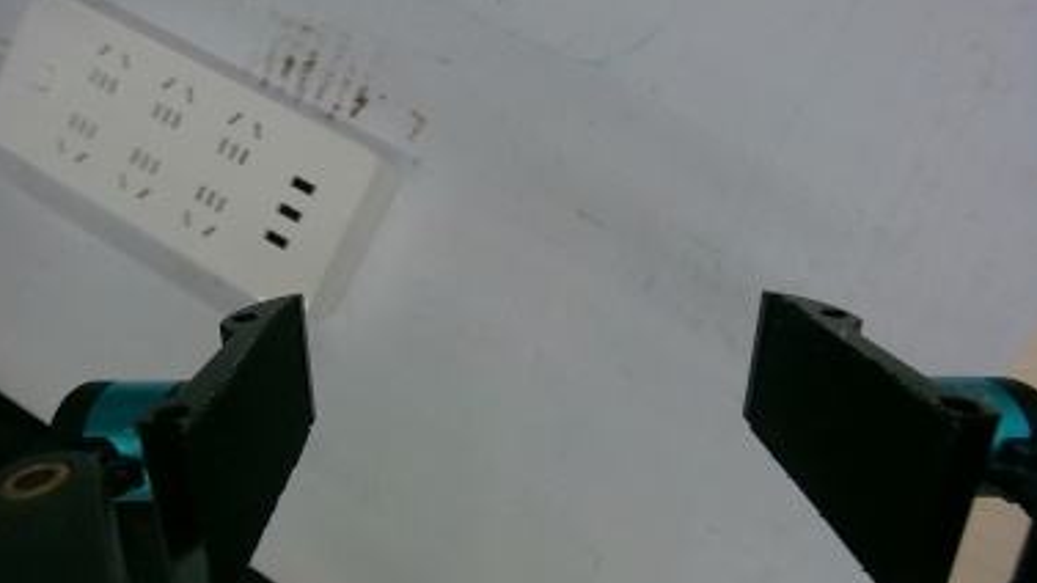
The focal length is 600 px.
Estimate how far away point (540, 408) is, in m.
0.282
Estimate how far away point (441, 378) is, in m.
0.291
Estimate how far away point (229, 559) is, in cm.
7.4
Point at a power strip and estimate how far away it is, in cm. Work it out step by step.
Pixel: (229, 177)
Edge pixels: (143, 231), (224, 75)
Apparent size = sqrt((224 - 143)^2 + (231 - 75)^2) = 176 px
Actual size ≈ 8.6 cm
Depth = focal length * actual size / apparent size = 600 * 8.6 / 176 = 29.3 cm
